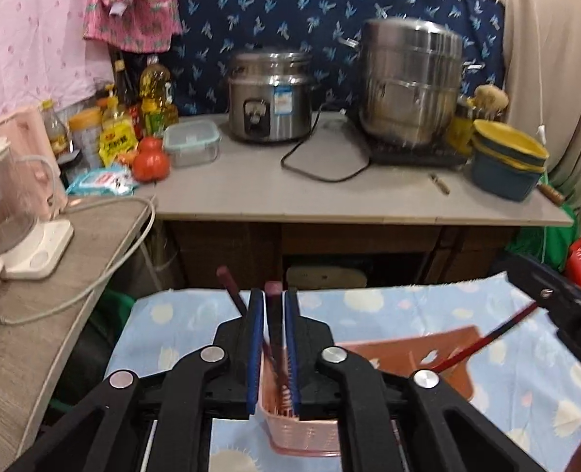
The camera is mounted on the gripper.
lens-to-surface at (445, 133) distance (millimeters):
698
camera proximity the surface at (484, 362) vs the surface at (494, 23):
surface at (484, 362)
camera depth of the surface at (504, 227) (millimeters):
708
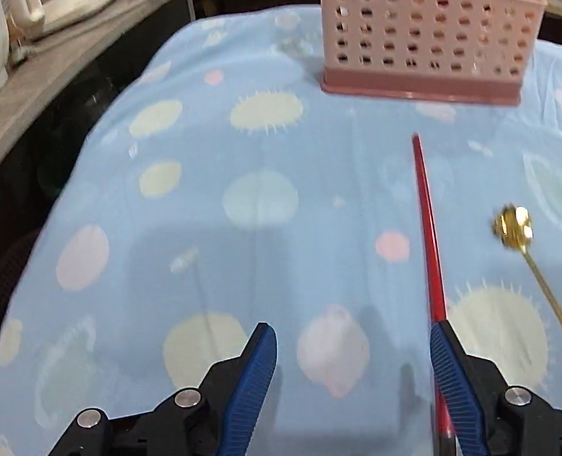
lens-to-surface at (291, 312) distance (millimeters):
177
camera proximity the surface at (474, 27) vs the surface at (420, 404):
surface at (420, 404)
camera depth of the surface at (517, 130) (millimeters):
237
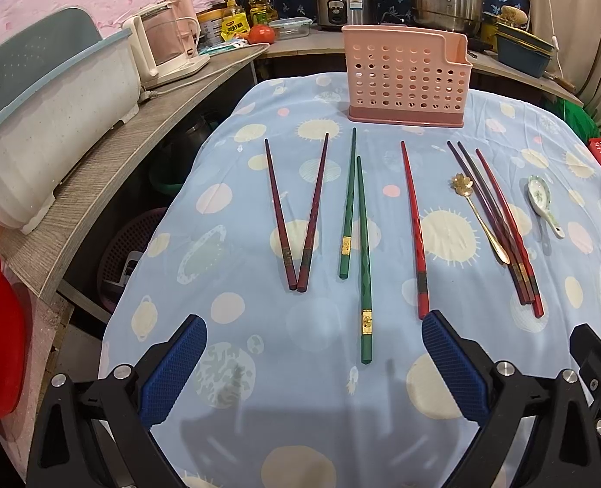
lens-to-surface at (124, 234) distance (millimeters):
589
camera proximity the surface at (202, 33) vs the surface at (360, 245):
surface at (360, 245)
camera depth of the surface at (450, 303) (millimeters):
186
